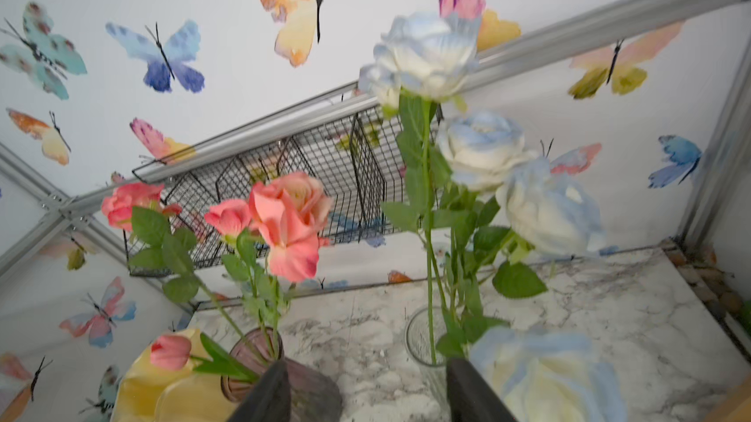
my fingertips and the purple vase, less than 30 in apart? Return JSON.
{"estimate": true}
